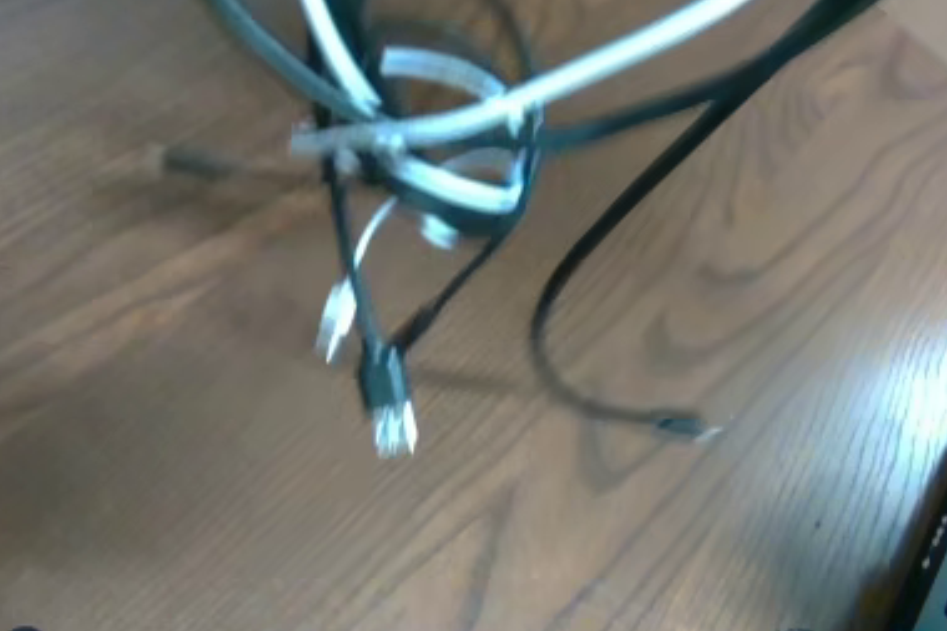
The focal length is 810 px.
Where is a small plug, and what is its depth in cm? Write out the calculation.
Pixel: (380, 377)
Opposite edges: (376, 352), (398, 455)
Size in pixels = sqrt((398 - 376)^2 + (455 - 352)^2) = 105 px
True size: about 5.5 cm
Distance = focal length * true size / size in pixels = 810 * 5.5 / 105 = 42.4 cm
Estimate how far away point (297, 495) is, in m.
0.382
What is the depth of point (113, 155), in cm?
42.7
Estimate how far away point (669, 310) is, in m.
0.498
